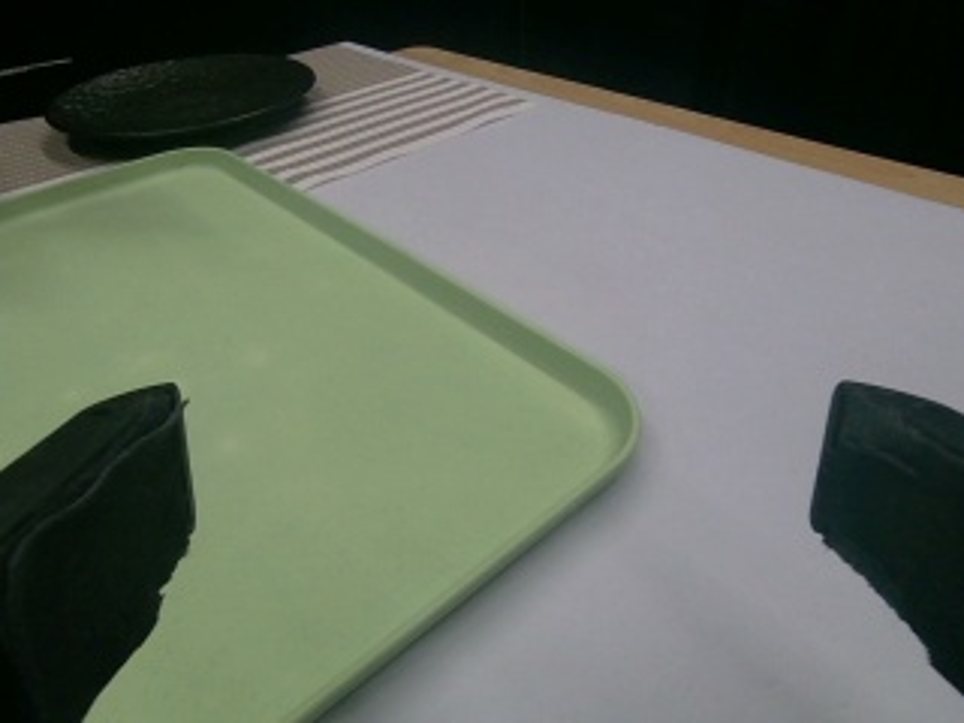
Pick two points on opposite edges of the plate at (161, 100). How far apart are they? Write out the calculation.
Actual size: about 20.3 cm
Edge pixels: (46, 118), (315, 80)
Size in pixels = sqrt((315 - 46)^2 + (118 - 80)^2) = 272 px
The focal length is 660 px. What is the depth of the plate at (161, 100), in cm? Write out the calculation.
Distance from the camera = focal length * actual size / size in pixels = 660 * 20.3 / 272 = 49.3 cm
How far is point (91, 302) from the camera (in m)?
0.310
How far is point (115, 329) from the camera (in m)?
0.290
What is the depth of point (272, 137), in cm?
47.8
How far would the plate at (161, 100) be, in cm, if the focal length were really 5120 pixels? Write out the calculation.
Distance from the camera = focal length * actual size / size in pixels = 5120 * 20.3 / 272 = 382.1 cm
